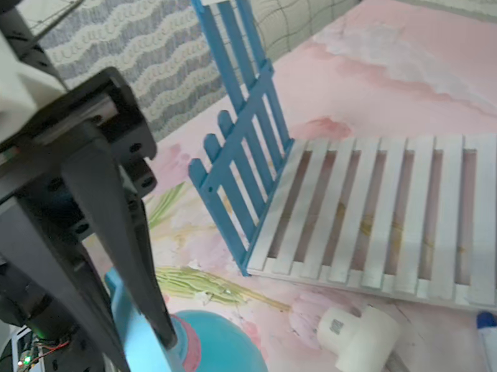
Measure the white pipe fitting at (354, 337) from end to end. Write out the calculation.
True size ~ 6.0 cm
Edge pixels: (338, 369), (371, 306)
Size in pixels = sqrt((371 - 338)**2 + (369 - 306)**2) = 71 px
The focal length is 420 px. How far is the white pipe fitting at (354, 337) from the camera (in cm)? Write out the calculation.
Depth = focal length * true size / size in pixels = 420 * 6.0 / 71 = 35.5 cm
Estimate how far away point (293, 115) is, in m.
0.68
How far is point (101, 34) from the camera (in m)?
0.71
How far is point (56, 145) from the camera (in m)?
0.17
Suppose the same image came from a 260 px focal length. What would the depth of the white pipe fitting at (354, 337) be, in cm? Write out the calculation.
Depth = focal length * true size / size in pixels = 260 * 6.0 / 71 = 22.0 cm
